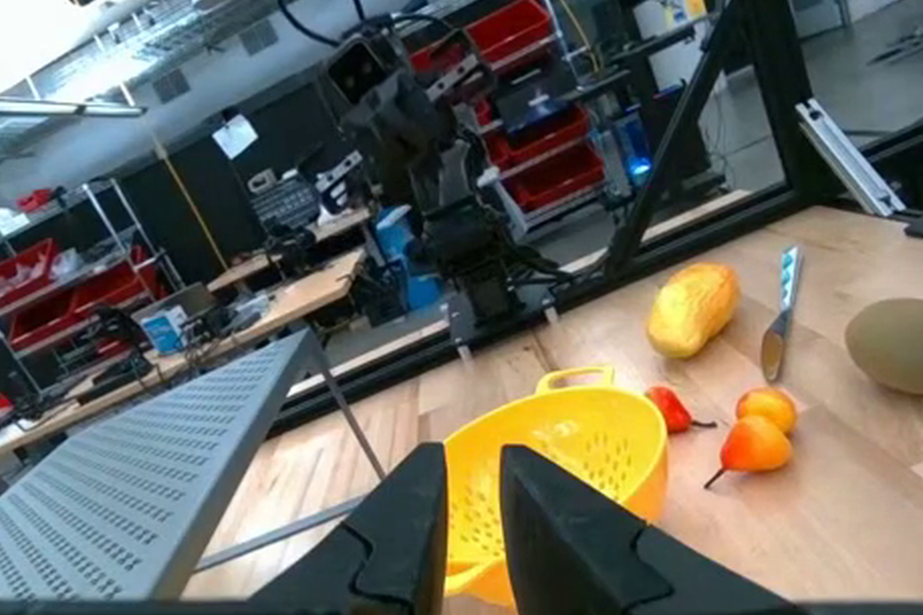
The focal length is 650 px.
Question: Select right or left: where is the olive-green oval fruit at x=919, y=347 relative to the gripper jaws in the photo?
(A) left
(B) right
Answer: B

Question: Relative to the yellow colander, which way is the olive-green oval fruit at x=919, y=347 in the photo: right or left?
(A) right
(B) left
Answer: A

